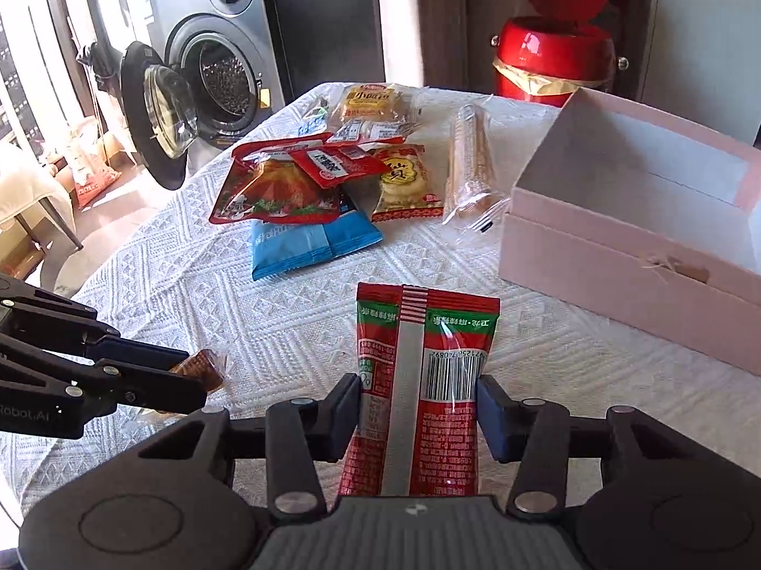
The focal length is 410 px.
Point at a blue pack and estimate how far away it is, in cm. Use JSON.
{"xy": [280, 247], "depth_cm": 27.4}
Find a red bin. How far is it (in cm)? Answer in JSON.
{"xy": [549, 53], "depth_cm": 64.6}
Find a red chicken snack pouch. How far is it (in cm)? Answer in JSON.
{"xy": [422, 341], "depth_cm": 12.3}
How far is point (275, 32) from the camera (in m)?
0.880
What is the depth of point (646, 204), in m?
0.300
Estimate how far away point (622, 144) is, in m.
0.329
